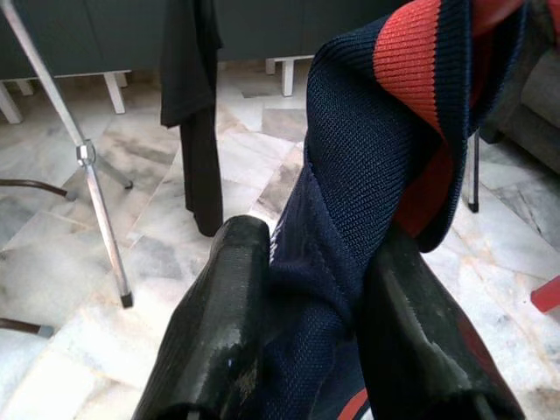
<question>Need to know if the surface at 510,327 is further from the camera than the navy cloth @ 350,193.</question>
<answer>yes</answer>
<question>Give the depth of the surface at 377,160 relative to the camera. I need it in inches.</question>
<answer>2.7 in</answer>
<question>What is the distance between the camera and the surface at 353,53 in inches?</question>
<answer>2.8 in</answer>
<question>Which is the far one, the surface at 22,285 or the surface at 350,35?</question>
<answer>the surface at 22,285</answer>
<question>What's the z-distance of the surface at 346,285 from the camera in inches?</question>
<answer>2.7 in</answer>
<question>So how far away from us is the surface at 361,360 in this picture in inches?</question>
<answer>2.7 in</answer>
